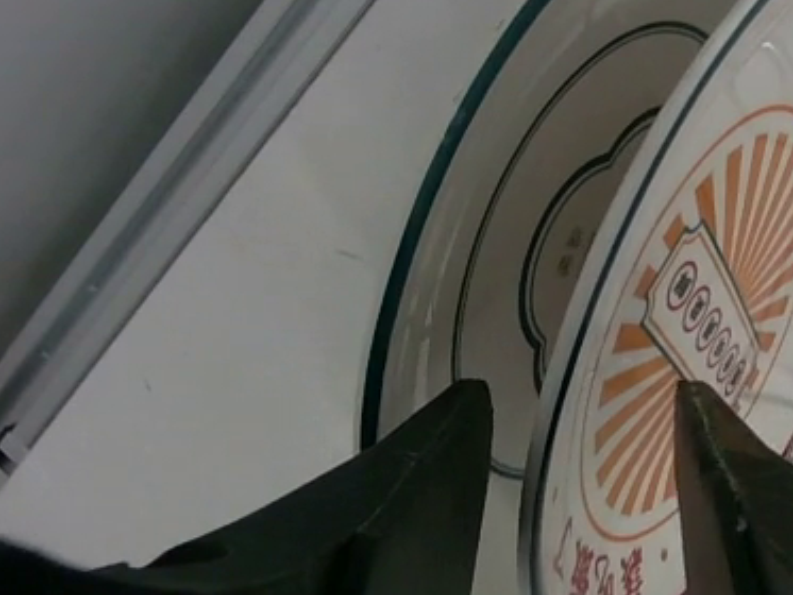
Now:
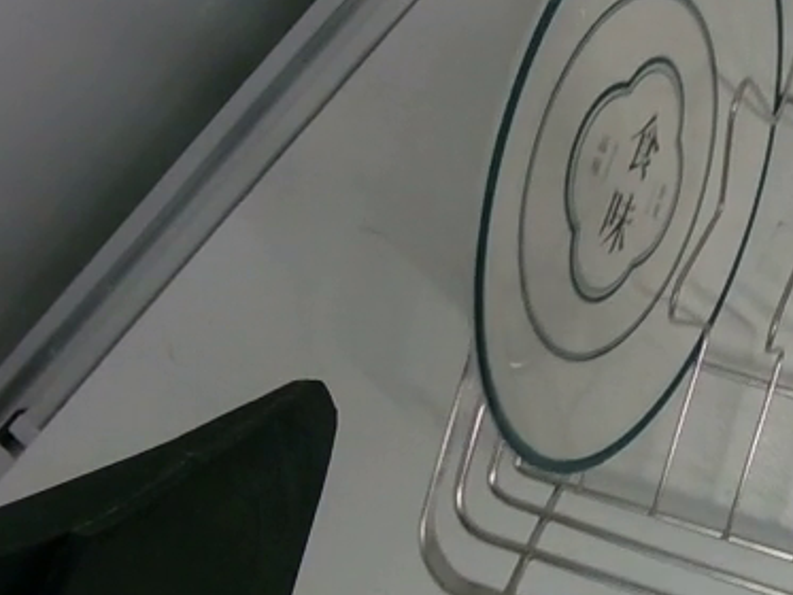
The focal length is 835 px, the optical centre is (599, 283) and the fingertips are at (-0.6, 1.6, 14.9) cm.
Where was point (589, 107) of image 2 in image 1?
[558, 191]
